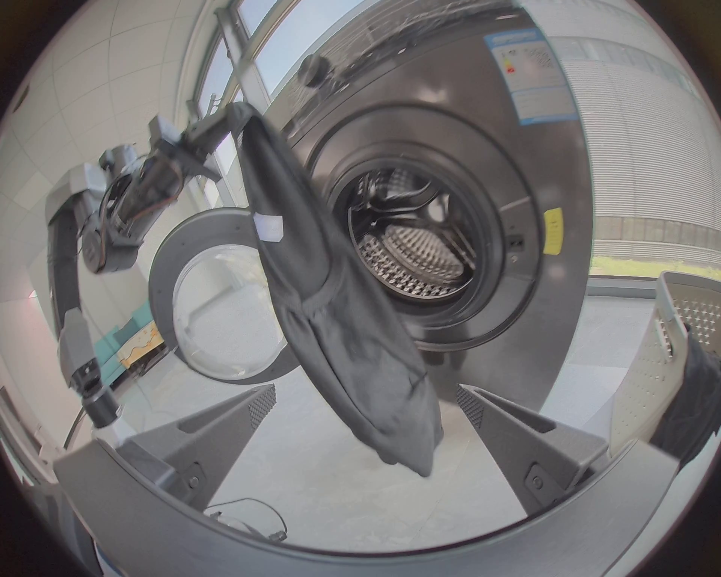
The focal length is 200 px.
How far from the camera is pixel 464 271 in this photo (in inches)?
23.20

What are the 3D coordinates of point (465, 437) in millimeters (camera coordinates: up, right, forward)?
(-391, 268, 397)

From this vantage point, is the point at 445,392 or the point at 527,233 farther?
the point at 445,392

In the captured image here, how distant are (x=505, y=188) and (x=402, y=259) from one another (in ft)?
1.687

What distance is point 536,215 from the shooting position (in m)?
0.172

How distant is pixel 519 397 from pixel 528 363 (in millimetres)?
125

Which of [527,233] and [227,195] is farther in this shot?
[227,195]

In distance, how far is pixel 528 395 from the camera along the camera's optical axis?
0.305 metres

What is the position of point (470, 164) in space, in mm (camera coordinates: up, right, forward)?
(149, 130, 192)

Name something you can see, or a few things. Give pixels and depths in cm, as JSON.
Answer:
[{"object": "drum", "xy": [409, 259], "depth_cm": 68.3}]

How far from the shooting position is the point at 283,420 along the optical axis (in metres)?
0.635

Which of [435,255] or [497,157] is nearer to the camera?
[497,157]

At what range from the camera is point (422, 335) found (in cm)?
41.0

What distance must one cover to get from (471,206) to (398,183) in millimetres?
398

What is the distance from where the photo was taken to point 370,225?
0.688 meters

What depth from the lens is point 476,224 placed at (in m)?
0.230

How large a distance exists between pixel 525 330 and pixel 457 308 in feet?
0.393

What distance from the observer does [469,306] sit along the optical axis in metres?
0.300
